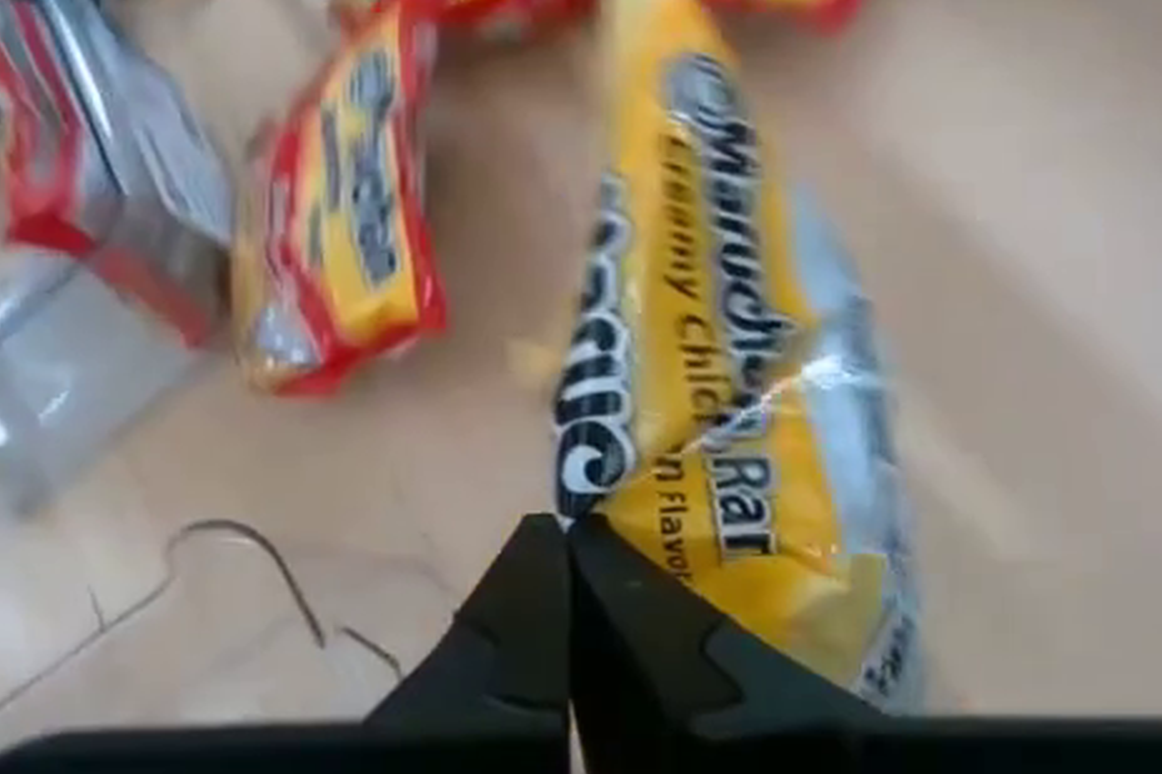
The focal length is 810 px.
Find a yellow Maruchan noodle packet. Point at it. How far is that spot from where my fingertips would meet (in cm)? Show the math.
Where the fingertips would meet: at (579, 564), depth ≈ 10.9 cm
Yellow Maruchan noodle packet: at (727, 457), depth ≈ 10.7 cm
Forward = object depth - fingertip depth = 10.7 - 10.9 = -0.2 cm
Right of the fingertips ≈ 1.9 cm
Down from the fingertips ≈ -1.5 cm
Distance = √(forward² + right² + down²) = √((-0.2)² + 1.9² + (-1.5)²) = 2.4 cm
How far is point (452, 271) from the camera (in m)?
0.332
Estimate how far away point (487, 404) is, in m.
0.316
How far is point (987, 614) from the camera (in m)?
0.239
